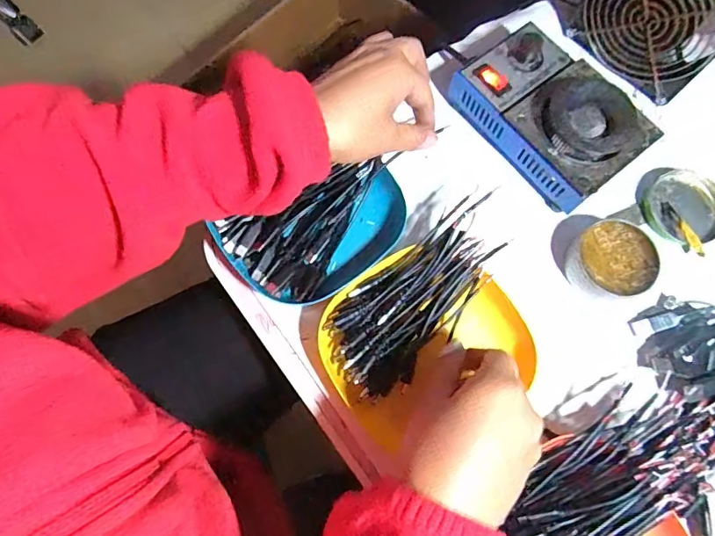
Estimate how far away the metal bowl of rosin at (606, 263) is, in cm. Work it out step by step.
Endpoints: (564, 260), (660, 260)
Actual size ≈ 7.7 cm
Size in pixels = 660 - 564 = 96 px
Focal length ≈ 490 px
Distance from the camera = focal length * actual size / size in pixels = 490 * 7.7 / 96 = 39.3 cm
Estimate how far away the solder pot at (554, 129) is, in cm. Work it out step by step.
Endpoints: (490, 49), (614, 174)
Actual size ≈ 14.7 cm
Size in pixels = sqrt((614 - 490)^2 + (174 - 49)^2) = 176 px
Distance from the camera = focal length * actual size / size in pixels = 490 * 14.7 / 176 = 40.9 cm
